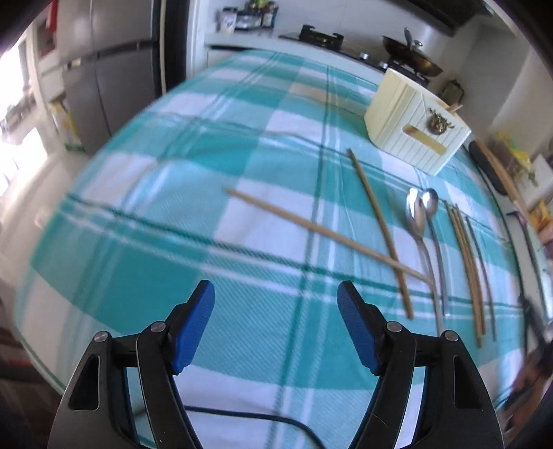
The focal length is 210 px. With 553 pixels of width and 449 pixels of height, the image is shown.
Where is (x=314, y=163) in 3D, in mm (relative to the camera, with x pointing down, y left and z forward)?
(-79, -49, 248)

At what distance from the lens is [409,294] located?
0.582 ft

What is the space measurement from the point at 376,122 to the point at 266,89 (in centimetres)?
21.3

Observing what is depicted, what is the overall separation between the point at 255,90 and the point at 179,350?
1.336ft

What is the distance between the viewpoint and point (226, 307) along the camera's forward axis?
14.5cm

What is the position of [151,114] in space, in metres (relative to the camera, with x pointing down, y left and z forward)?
(-0.178, 0.191, 0.255)

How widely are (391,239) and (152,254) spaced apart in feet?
0.767

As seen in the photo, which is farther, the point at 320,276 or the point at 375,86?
the point at 375,86

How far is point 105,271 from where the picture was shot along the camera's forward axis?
13.2 centimetres

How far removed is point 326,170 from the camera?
0.244 meters

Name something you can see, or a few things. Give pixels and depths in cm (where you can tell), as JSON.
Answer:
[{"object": "fridge", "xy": [104, 79]}, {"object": "black cable", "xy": [259, 414]}, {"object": "cream slatted box", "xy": [411, 124], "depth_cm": 25.1}, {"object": "teal checked tablecloth", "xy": [166, 180], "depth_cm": 19.2}]

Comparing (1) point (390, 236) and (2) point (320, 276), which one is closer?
(2) point (320, 276)

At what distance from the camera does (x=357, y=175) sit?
0.833 ft

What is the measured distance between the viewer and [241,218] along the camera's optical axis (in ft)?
0.614

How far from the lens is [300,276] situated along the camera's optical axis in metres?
0.168

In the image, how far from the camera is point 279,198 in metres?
0.207

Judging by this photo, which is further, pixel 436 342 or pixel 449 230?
pixel 449 230

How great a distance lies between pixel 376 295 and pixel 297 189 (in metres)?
0.130
